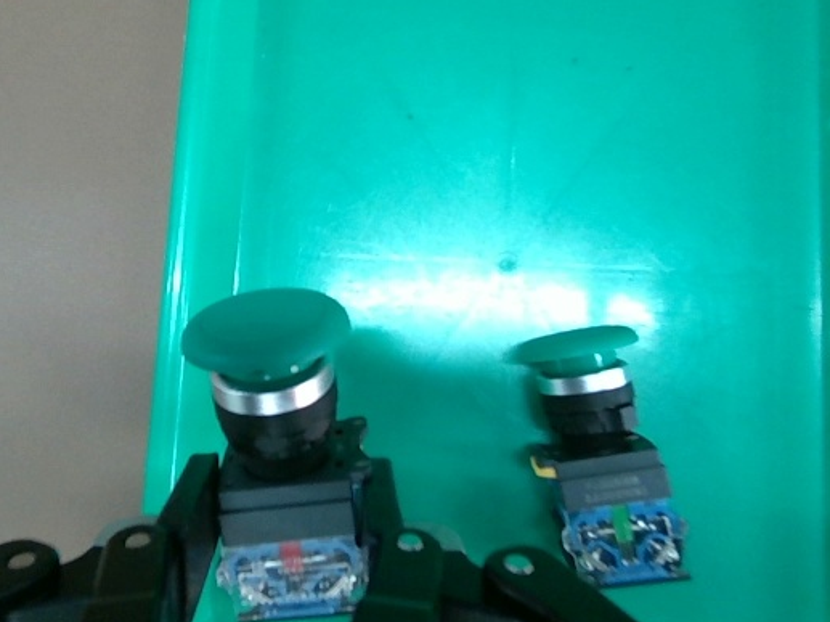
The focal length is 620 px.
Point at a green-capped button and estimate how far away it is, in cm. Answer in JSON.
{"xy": [257, 338], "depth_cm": 14.7}
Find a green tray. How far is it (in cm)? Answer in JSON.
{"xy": [500, 113], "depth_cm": 24.2}
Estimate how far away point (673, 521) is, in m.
0.190
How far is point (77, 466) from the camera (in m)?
0.255
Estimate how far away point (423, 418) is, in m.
0.233
